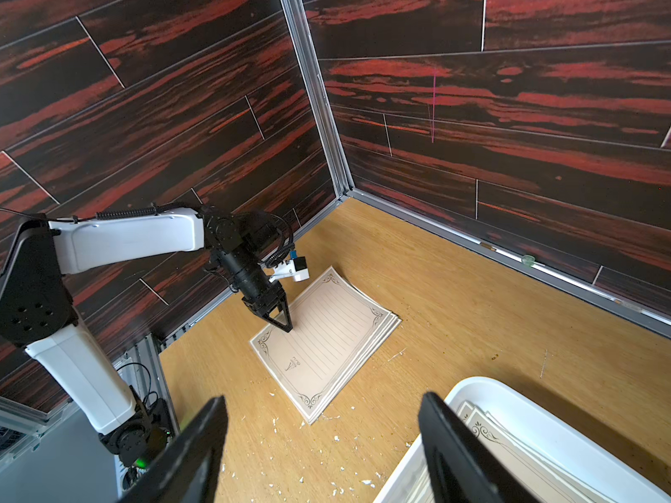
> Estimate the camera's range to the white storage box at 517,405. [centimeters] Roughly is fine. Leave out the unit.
41
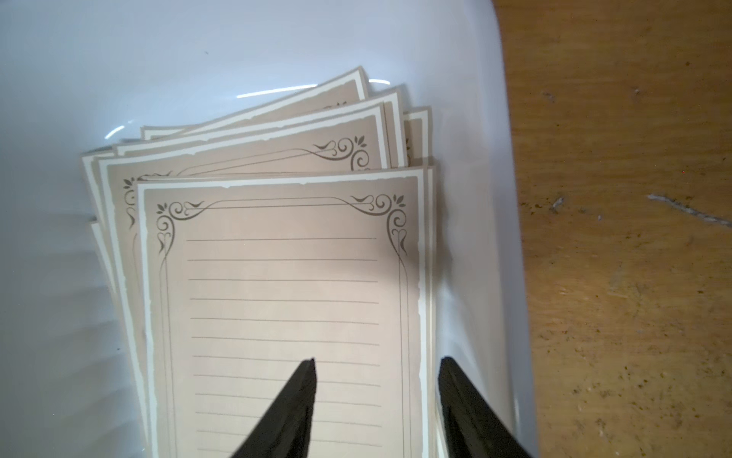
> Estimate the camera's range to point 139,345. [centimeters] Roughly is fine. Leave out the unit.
16
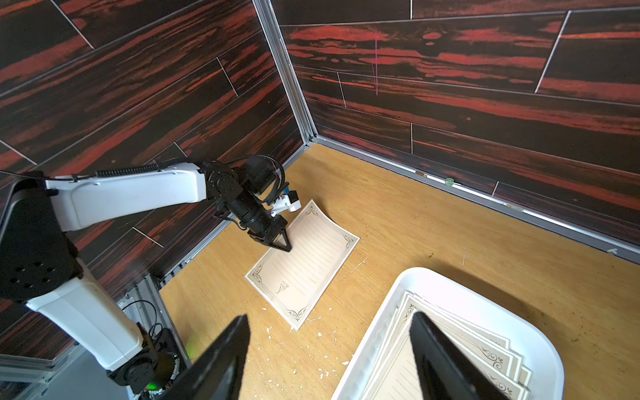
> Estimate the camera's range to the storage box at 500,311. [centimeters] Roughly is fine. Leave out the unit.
37
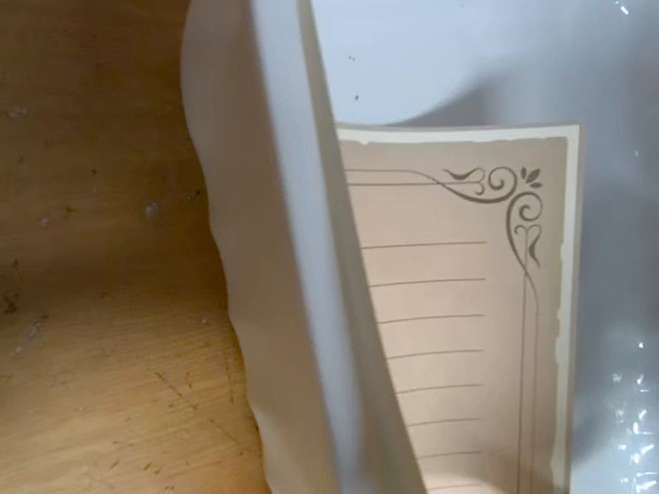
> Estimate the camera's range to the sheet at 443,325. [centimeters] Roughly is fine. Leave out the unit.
20
